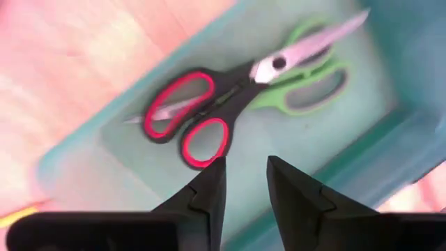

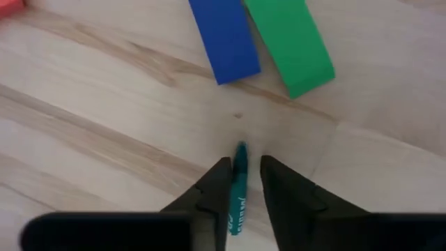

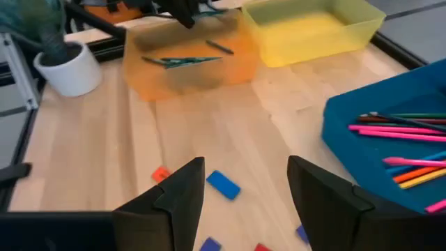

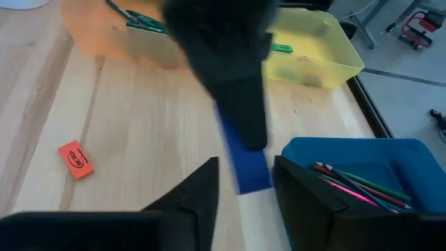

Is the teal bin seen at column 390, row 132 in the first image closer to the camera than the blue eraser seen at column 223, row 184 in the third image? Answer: Yes.
